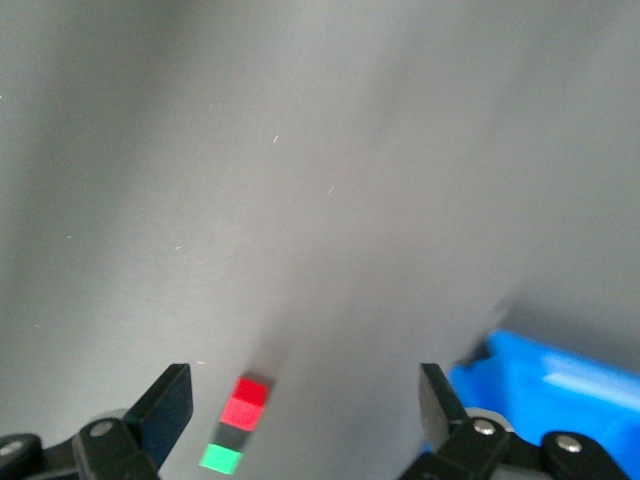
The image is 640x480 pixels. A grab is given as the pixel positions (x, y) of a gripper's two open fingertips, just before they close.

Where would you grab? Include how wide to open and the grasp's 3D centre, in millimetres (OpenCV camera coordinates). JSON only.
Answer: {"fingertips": [[221, 389], [269, 405]], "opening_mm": 57, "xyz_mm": [-87, 177, 436]}

